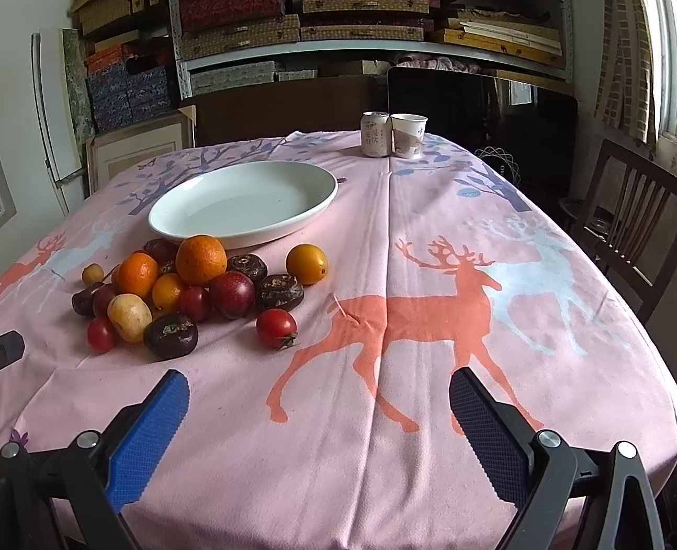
**How far is the surface at 195,366 from me, looking through this camera? [cm]**
Roughly 21.3cm from the viewpoint.

**For this image, determine the depth of the can at 375,133. [cm]**
Roughly 60.2cm from the viewpoint.

**Compared with the surface at 183,144, is the surface at 408,468 closer to the camera? Write 1 for yes and 0 for no.**
1

**Which is nearer in depth, the surface at 424,71 or the surface at 501,171?**
the surface at 424,71

**From the can at 375,133, how far is the surface at 321,308? [cm]**
Best guess: 46.6cm.

